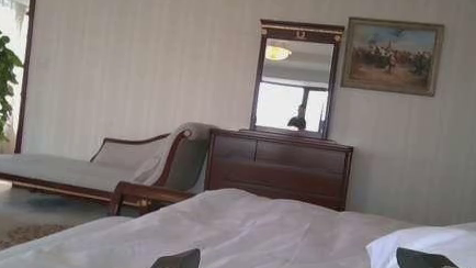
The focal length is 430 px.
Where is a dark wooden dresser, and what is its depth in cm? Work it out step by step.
Location: (275, 166)
Edges: (210, 155), (347, 177)
Size in the image = √((347 − 210)² + (177 − 155)²) = 139 px
True size ≈ 107.4 cm
Distance from the camera = focal length × true size / size in the image = 430 × 107.4 / 139 = 332.2 cm
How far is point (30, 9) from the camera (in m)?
4.035
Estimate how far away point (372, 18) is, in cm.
357.8
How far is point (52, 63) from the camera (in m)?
4.032
